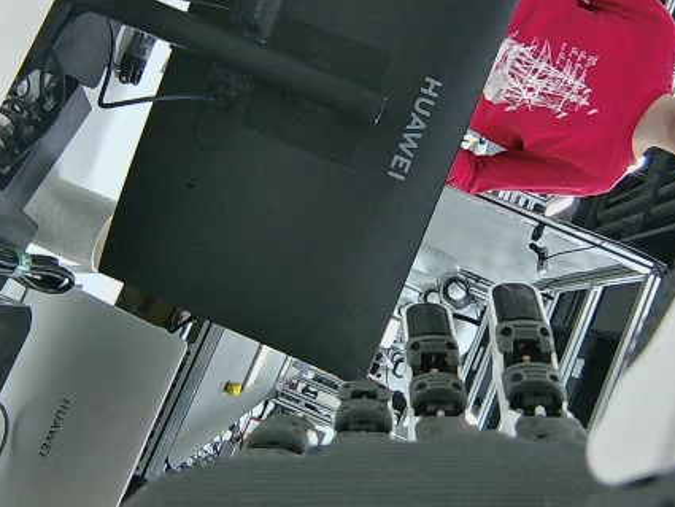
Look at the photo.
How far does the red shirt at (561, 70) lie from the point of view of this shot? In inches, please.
58.8in.

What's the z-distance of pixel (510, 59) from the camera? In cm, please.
150.8cm.

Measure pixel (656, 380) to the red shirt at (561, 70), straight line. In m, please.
1.520m.

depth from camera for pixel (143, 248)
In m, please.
0.795m.

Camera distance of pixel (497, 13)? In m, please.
0.723m.

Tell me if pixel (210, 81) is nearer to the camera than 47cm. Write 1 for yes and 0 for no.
0

